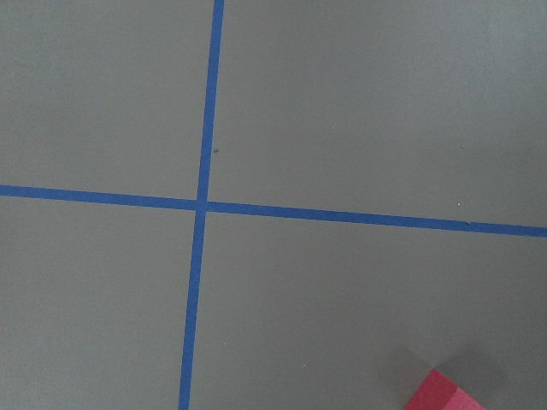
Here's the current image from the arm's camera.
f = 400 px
Guess how far the surface at 3,79 is from the lens. -> 0.388 meters.
Guess how far the surface at 218,366 is from the lens. -> 0.383 meters.
Guess how far the surface at 354,366 is from the lens. -> 0.390 meters.
Guess how far the surface at 458,360 is from the lens. -> 0.395 meters.
Guess how far the surface at 67,317 is from the lens. -> 0.378 meters.
Guess how far the surface at 409,26 is from the lens. -> 0.412 meters.
